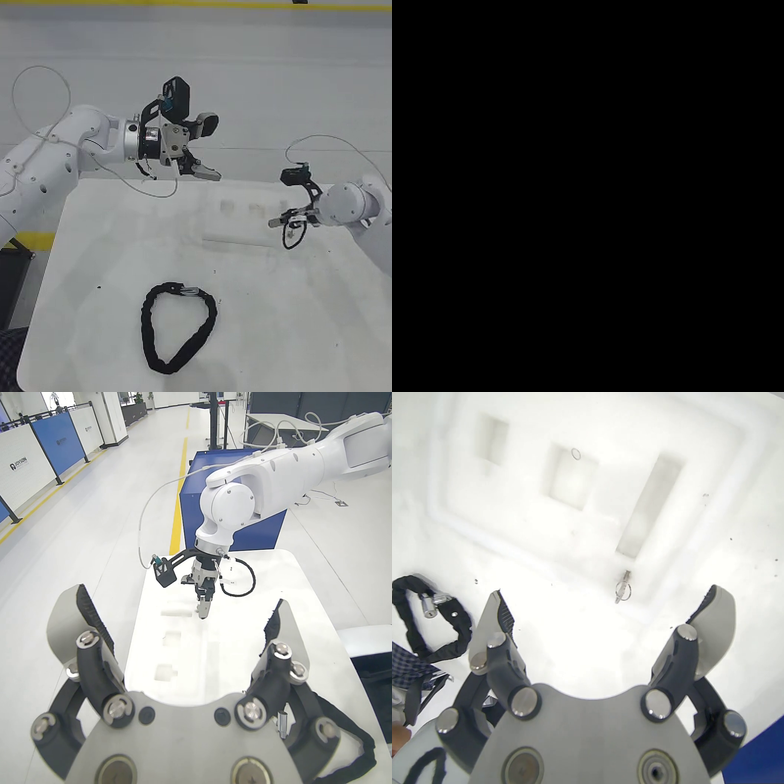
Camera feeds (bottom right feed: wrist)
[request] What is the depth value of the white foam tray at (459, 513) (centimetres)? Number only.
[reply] 21.2
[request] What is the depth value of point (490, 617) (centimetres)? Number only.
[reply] 10.5
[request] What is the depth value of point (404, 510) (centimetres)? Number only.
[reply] 26.7
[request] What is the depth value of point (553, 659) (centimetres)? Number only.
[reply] 32.1
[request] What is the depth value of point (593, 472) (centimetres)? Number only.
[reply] 16.3
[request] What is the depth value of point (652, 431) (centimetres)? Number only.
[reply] 13.7
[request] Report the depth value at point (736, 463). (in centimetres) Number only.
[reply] 12.7
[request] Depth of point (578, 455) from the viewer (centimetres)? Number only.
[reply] 16.1
